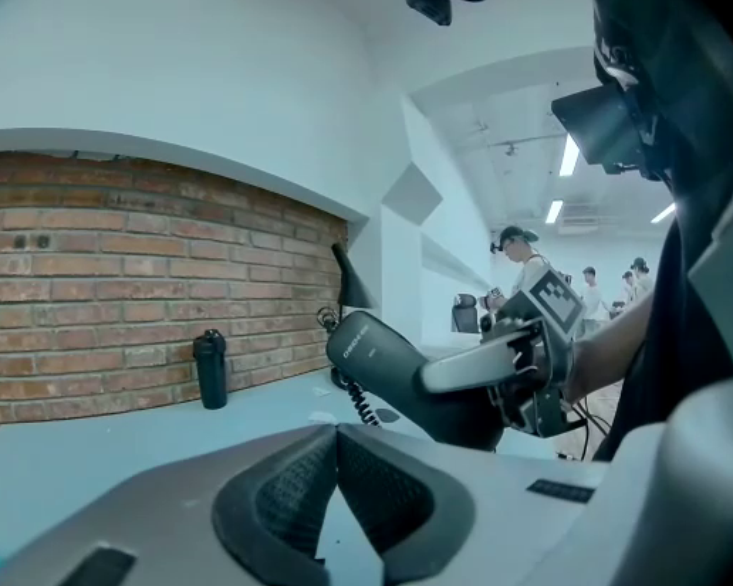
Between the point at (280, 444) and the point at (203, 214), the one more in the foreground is the point at (280, 444).
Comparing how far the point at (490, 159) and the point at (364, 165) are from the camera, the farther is the point at (490, 159).
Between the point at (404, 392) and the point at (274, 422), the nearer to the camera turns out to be the point at (404, 392).
